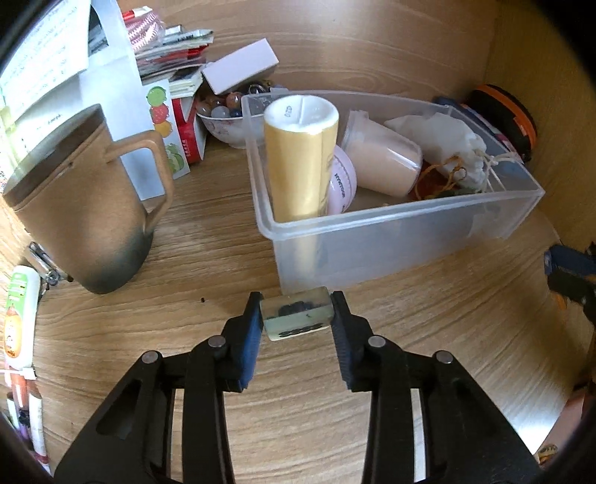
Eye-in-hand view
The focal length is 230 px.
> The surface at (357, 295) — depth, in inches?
The surface at (357, 295) sits about 5.6 in away.
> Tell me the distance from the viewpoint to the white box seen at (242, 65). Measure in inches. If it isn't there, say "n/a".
It's 6.6 in away.
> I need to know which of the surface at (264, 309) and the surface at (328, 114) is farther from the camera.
I'd go with the surface at (264, 309).
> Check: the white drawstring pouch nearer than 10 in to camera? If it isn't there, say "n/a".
yes
